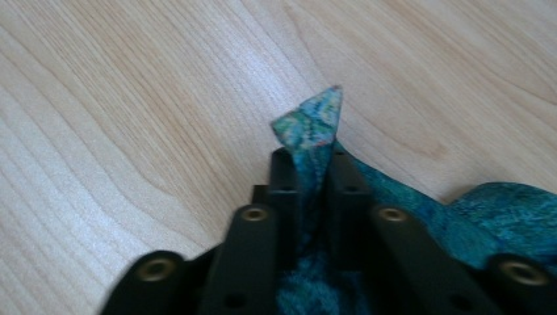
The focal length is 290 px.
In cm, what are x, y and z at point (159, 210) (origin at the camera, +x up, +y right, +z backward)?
(-2.0, -4.5, -10.9)

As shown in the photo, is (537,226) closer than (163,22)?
Yes

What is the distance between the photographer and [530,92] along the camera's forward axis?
5.19 inches

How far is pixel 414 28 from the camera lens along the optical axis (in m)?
0.137

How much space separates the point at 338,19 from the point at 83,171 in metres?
0.129

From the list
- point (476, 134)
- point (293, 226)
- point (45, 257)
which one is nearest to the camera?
point (293, 226)

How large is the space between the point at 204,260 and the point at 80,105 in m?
0.094

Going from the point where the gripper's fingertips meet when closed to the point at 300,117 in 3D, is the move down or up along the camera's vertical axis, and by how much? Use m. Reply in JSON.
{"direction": "up", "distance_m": 0.020}

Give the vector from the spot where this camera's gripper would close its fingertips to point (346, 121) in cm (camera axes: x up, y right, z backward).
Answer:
(2.4, 2.1, -1.0)

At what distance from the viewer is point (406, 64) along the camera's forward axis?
0.131 m

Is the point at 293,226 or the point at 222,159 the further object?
the point at 222,159

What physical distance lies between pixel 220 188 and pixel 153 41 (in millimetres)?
74

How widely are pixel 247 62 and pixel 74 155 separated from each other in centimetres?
8.0

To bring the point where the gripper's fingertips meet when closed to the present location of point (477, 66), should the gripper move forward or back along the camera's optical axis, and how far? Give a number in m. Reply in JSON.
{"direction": "forward", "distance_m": 0.021}

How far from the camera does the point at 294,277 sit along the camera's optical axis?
0.081m

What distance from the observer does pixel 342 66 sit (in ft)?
0.424

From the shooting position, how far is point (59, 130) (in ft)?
0.375

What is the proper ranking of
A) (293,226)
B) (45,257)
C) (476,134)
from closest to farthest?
(293,226), (45,257), (476,134)

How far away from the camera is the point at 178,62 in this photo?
0.410ft

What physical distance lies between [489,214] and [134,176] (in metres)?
0.128

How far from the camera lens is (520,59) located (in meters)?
0.136

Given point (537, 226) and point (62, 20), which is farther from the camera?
point (62, 20)

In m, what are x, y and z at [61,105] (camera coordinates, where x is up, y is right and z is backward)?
(0.022, -0.089, -0.117)

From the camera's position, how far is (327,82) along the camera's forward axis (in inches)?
4.99

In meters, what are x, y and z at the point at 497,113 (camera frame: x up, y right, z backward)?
(0.020, 0.100, -0.128)

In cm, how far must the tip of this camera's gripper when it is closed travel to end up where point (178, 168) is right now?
4.9
